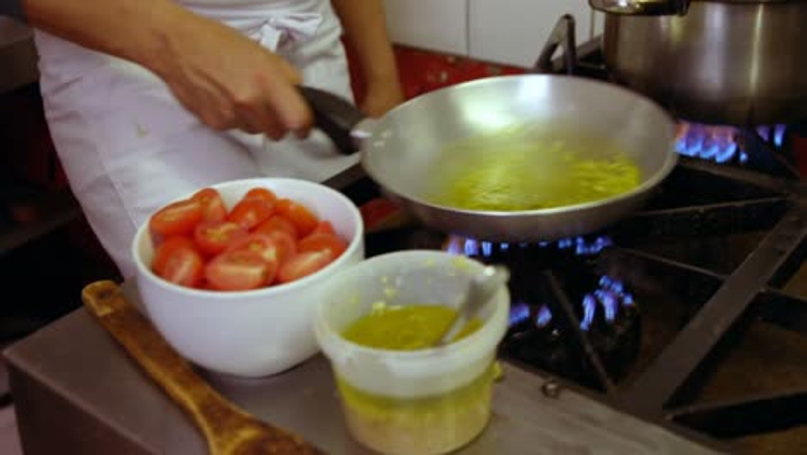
Tell me how far it is between the frying pan at 490,112 and the white ceramic bowl at 249,312. Roughly is fine.
Answer:
40 cm
Determine the physical width of the red tomato at 238,271. Roughly is fine.
Answer:
3 cm
What's the actual width across the white ceramic bowl? Roughly is fine.
Answer:
15 cm
